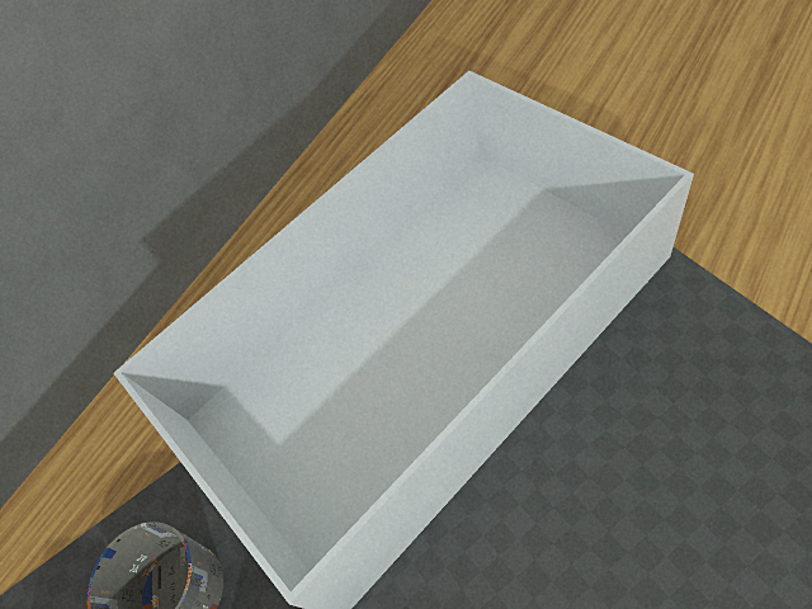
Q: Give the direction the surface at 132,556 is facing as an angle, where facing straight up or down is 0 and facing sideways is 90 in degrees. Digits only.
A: 85
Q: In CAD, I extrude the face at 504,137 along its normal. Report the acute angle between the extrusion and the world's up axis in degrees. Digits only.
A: 90
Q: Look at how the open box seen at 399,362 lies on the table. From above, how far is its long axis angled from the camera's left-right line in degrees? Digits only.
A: 45
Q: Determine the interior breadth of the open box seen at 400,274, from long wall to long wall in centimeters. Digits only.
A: 17.4
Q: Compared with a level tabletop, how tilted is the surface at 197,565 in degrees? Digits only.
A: 86
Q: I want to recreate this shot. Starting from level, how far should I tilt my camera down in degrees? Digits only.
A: 56
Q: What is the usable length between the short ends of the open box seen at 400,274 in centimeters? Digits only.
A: 31.5
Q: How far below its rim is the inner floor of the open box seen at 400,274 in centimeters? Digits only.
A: 8.1
